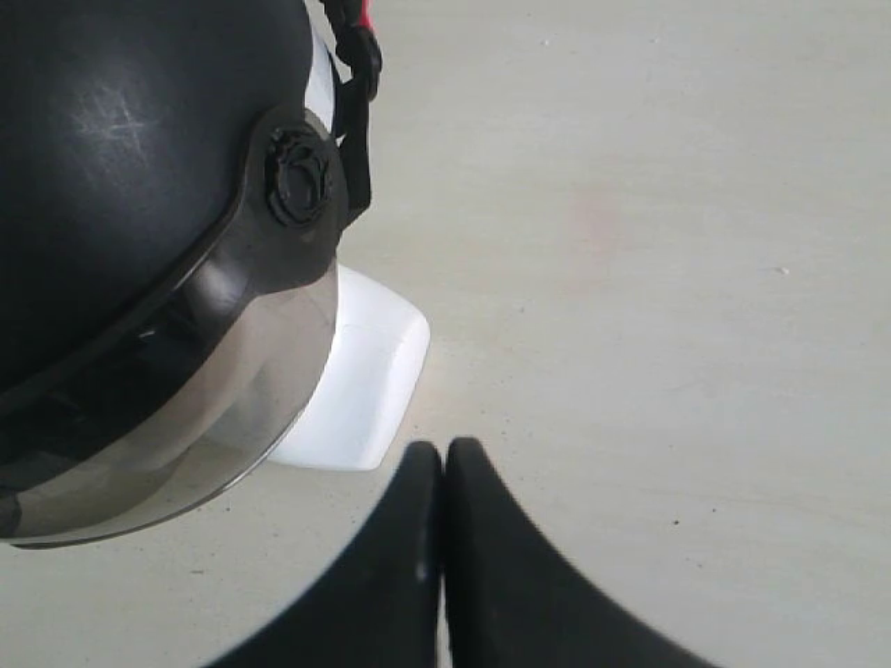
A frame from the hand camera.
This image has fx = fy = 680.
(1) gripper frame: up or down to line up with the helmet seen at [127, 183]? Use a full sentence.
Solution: For pointing at the helmet seen at [127, 183], the required vertical shift in gripper coordinates is up.
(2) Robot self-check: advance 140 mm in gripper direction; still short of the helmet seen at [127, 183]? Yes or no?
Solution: no
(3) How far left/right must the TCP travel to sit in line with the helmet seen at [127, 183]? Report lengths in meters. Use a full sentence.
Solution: Compared with the fingertips, the helmet seen at [127, 183] sits off to the side by 0.083 m left.
